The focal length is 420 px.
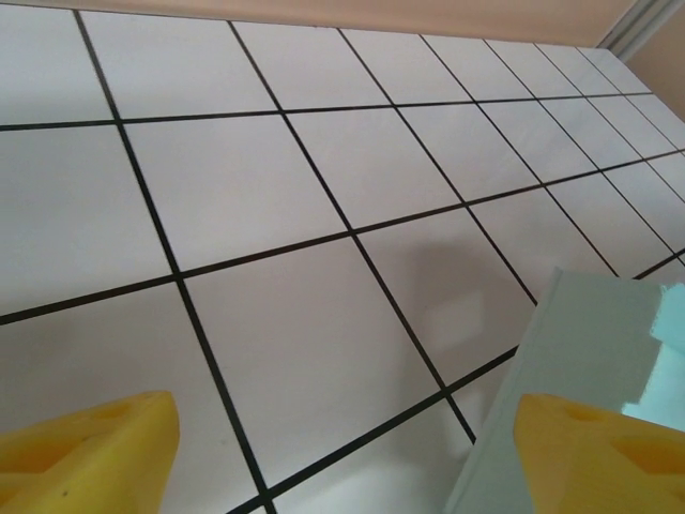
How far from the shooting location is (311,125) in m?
0.285

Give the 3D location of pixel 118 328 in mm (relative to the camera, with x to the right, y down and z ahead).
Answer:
(-91, 28, 172)

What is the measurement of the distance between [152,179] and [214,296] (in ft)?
0.238

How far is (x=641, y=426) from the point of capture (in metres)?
0.074

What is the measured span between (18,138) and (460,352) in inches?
9.71

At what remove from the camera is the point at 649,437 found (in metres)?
0.071

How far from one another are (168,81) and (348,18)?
210 millimetres

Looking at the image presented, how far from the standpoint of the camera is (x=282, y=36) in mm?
328

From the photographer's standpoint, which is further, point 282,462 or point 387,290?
point 387,290

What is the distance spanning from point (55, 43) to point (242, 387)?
225 millimetres

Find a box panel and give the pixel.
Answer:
(583,343)

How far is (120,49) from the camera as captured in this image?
257 mm

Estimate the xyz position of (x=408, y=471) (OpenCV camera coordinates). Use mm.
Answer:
(30, 93, 184)

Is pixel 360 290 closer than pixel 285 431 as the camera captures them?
No

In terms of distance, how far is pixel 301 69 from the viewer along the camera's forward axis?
0.315 meters

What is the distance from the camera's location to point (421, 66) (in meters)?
0.384

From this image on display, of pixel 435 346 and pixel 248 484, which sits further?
pixel 435 346

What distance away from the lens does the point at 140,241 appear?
196mm
